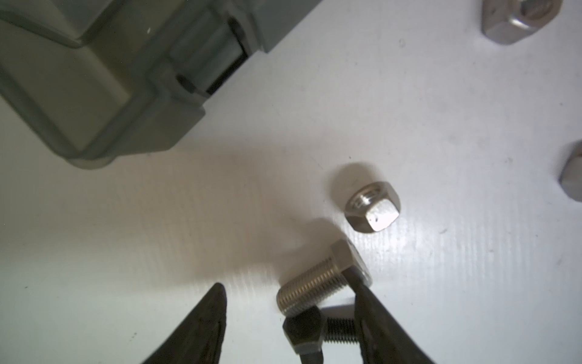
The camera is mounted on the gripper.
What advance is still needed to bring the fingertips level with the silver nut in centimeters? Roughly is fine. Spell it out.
one centimetre
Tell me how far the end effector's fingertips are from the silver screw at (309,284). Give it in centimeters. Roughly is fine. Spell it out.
two centimetres
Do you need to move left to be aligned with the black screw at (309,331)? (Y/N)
N
